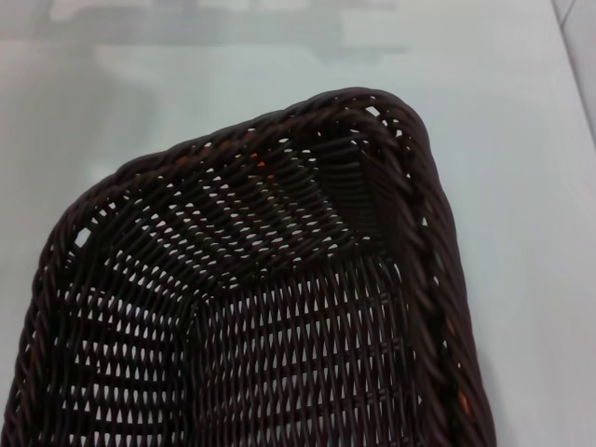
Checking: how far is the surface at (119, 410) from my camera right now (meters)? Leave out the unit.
0.32
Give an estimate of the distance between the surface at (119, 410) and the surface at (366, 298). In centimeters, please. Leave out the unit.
16
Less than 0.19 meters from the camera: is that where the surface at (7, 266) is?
Nope
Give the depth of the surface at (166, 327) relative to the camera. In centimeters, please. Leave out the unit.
37
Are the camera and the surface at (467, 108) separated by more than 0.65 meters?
Nope
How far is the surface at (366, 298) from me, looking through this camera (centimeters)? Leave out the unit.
37
